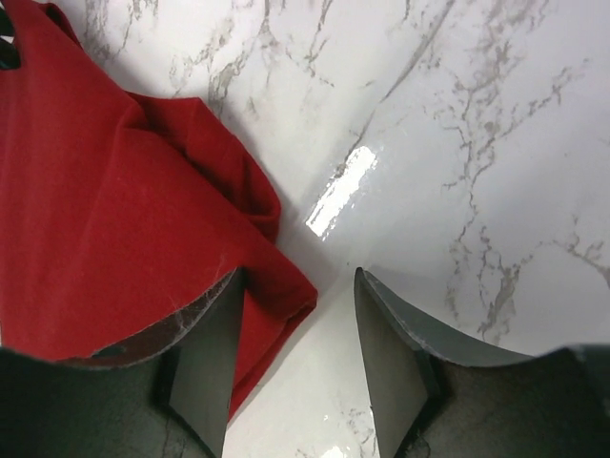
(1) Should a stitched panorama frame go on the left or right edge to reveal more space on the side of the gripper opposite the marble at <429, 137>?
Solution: left
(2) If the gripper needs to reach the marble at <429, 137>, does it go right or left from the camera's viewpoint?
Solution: right
